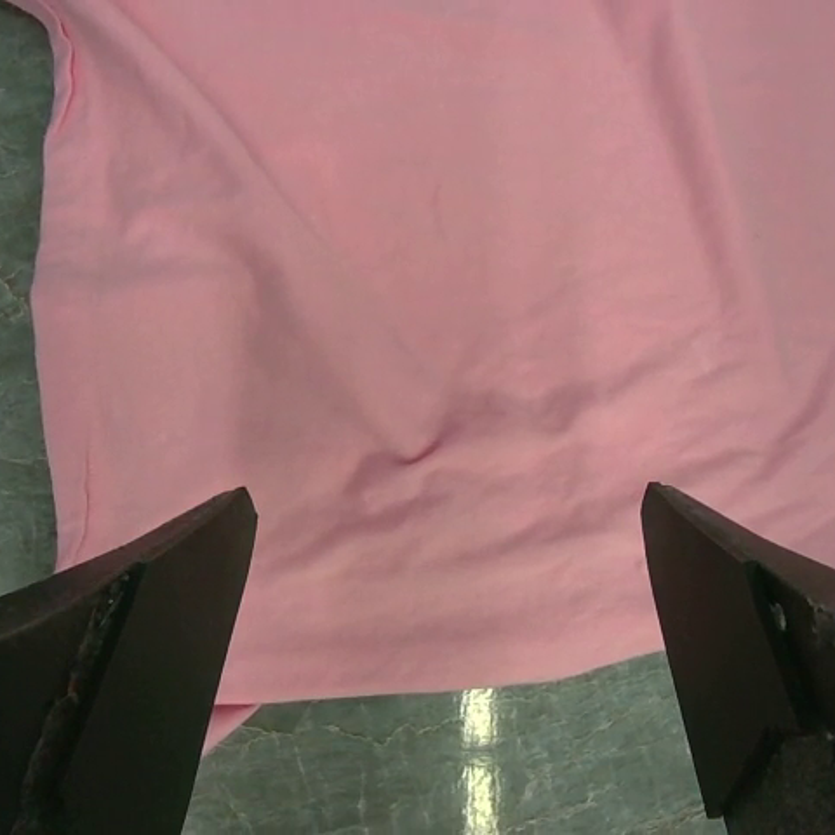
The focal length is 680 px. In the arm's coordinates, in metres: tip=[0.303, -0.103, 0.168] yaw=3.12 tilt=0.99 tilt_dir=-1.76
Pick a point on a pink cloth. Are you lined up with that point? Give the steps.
Pink cloth: at (437, 273)
Spot straight below the gripper: (359, 493)
Offset right in the picture ≈ 0.035 m
Offset up in the picture ≈ 0.101 m
Picture right, in the arm's axes = (cos(yaw), sin(yaw)) = (cos(3.12), sin(3.12)) = (-1.000, 0.022)
Picture up, in the arm's axes = (-sin(yaw), cos(yaw)) = (-0.022, -1.000)
Move = offset right · picture right + offset up · picture up = 0.035 · (-1.000, 0.022) + 0.101 · (-0.022, -1.000) = (-0.037, -0.100) m
New position = tip + move = (0.303, -0.103) + (-0.037, -0.100) = (0.266, -0.203) m
Length of the move = √((-0.037)² + (-0.100)²) = 0.107 m
Lined up (within 0.02 m)? 0.107 ≥ 0.02, so no
